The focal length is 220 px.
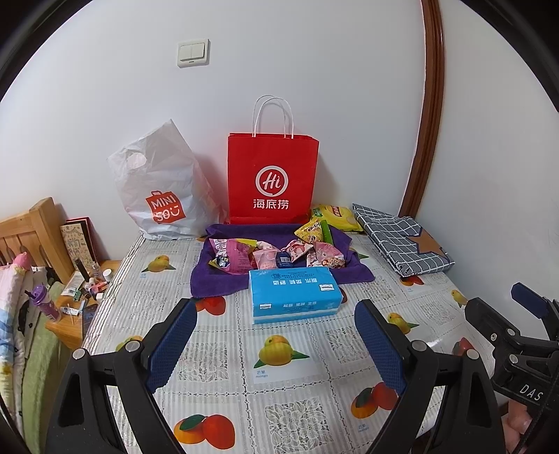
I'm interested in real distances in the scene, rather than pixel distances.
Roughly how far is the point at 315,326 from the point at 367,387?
14.6 centimetres

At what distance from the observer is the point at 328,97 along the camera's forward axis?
1.695ft

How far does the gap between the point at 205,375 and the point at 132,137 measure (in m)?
0.65

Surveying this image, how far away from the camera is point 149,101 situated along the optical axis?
436 mm

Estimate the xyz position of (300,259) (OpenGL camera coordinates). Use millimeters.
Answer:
(58, -40, -511)

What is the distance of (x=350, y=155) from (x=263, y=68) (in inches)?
15.38

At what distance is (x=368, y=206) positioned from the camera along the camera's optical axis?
2.500 feet

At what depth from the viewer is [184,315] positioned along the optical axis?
0.305 feet

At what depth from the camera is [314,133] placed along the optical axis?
58.3 cm

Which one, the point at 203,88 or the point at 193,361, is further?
the point at 203,88

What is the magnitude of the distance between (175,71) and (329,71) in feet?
1.44

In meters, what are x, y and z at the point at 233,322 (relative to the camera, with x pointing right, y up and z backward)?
(-0.074, -0.139, -0.354)

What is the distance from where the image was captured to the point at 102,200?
57.0 centimetres

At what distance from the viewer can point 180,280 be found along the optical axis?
0.43 metres

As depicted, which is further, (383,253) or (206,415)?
(383,253)

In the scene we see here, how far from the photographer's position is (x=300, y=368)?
0.916 ft

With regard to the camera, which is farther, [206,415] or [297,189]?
[297,189]
